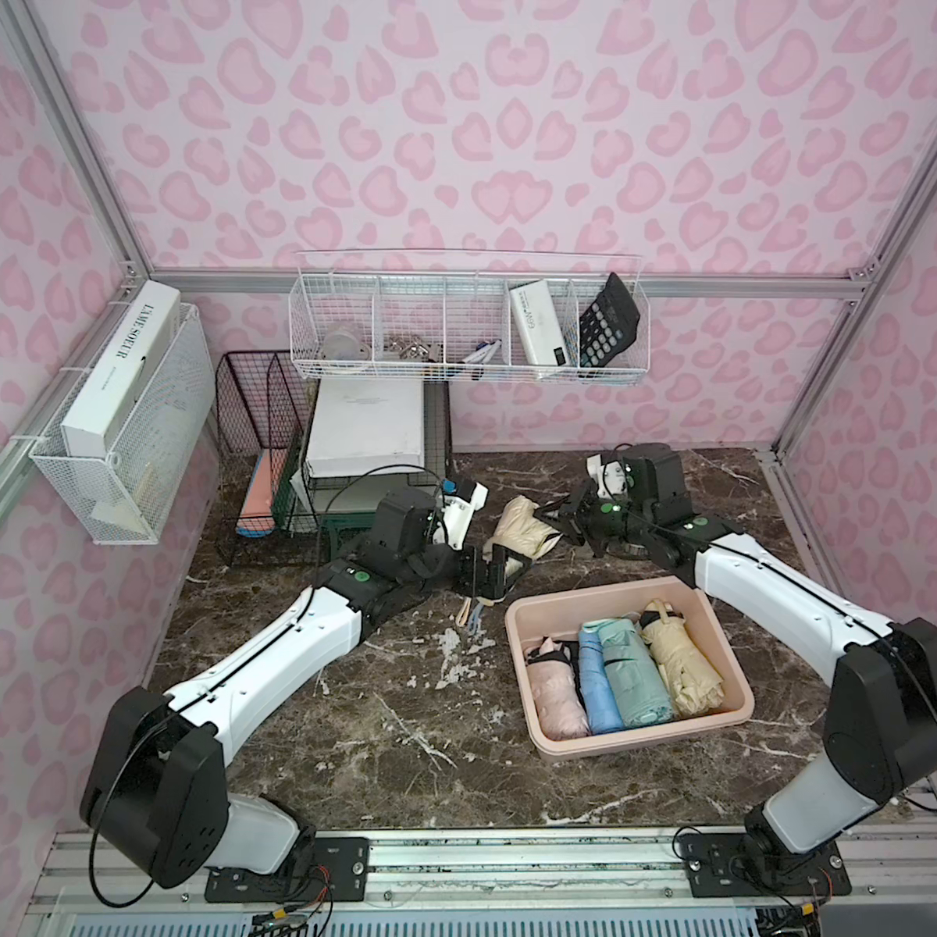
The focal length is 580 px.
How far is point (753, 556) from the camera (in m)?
0.59
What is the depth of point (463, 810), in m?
0.80
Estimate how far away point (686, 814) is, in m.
0.79
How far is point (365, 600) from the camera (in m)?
0.58
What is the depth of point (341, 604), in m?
0.57
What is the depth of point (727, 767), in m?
0.83
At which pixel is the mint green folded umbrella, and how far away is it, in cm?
(639, 695), 76.8 cm
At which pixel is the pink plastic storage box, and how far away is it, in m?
(614, 664), 0.823 m
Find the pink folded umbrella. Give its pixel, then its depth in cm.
(561, 702), 81.6 cm
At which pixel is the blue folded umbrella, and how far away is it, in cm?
(603, 716), 79.3 cm
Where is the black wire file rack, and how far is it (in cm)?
(283, 493), 107.8 cm
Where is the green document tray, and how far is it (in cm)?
(359, 502), 63.3 cm
